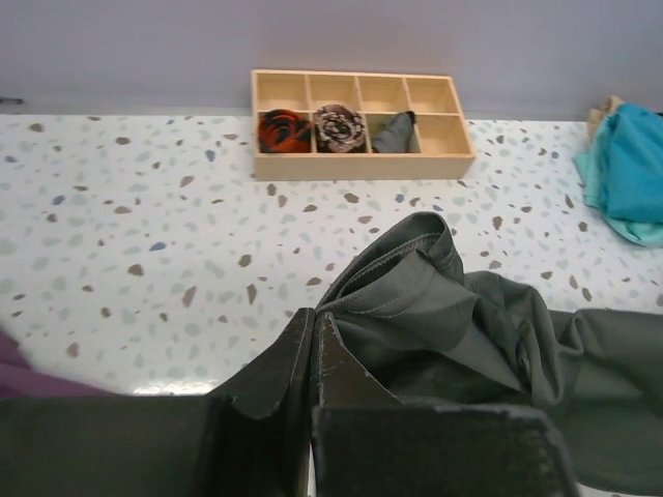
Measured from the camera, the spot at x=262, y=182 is 56.6 cm away.
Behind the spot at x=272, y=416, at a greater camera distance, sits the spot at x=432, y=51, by 53.8 cm.
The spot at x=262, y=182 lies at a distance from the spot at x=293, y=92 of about 15.7 cm.
